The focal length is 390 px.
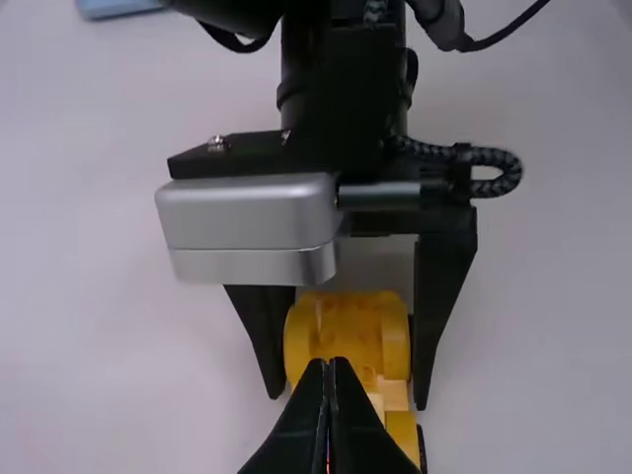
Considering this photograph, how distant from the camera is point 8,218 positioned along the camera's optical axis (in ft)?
0.923

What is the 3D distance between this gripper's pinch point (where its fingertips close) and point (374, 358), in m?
0.079

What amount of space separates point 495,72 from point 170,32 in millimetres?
313

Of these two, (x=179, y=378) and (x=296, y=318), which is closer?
(x=296, y=318)

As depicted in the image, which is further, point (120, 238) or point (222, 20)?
point (120, 238)

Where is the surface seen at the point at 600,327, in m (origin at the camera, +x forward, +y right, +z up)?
(0.183, 0.133, -0.042)

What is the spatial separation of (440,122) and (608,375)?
17.8 centimetres

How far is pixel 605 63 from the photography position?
0.897 ft

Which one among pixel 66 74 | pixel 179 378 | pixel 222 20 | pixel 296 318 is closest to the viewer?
pixel 222 20

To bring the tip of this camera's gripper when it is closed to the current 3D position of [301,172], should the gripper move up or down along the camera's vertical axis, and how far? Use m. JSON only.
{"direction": "up", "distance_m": 0.058}

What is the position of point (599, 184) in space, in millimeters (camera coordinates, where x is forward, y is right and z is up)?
(224, 161, 33)

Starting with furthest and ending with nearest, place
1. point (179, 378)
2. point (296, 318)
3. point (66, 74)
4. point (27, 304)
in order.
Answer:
point (66, 74) > point (27, 304) > point (179, 378) > point (296, 318)

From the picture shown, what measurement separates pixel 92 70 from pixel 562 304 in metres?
0.437

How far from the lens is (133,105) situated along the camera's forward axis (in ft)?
1.086

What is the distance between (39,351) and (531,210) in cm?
29.6

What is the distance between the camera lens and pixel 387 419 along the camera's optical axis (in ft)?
0.498

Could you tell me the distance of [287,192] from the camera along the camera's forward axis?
0.382 feet

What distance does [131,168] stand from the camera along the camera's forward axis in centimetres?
29.0

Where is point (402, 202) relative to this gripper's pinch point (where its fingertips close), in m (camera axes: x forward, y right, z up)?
(0.034, 0.026, 0.047)

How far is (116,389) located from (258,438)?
0.274 ft

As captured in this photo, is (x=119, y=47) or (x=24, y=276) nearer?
(x=24, y=276)

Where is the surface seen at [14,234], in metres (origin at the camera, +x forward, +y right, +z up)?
(0.272, -0.221, 0.004)

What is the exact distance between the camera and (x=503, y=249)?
0.694 feet

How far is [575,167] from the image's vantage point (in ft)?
0.762

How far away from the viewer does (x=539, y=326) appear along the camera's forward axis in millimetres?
188

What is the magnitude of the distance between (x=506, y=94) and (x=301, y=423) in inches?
11.13

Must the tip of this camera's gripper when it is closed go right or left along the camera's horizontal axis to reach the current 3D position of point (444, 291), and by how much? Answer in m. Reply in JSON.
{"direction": "right", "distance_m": 0.043}
